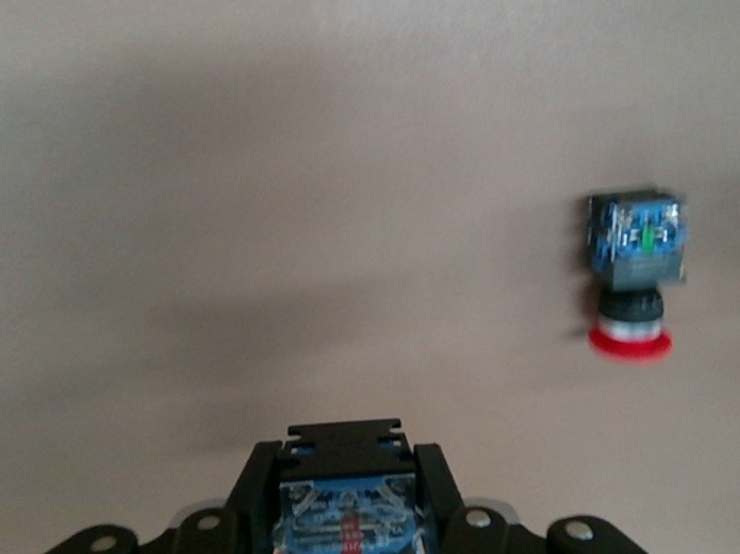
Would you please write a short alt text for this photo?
A push button with a blue and black body lies on a plain pale surface, with part of a black gripper at the bottom edge.
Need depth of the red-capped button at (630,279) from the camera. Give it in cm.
Maybe 24.2cm.
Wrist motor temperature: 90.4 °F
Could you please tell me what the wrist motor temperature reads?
The wrist motor temperature reads 90.4 °F.
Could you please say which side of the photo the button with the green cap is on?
The button's cap is red, and it's on the right.
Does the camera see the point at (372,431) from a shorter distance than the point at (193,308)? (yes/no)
Yes
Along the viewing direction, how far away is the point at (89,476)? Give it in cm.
30.4cm or so.
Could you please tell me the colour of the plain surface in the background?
Greyish beige
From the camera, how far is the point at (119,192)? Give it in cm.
I'd estimate 24.4cm.
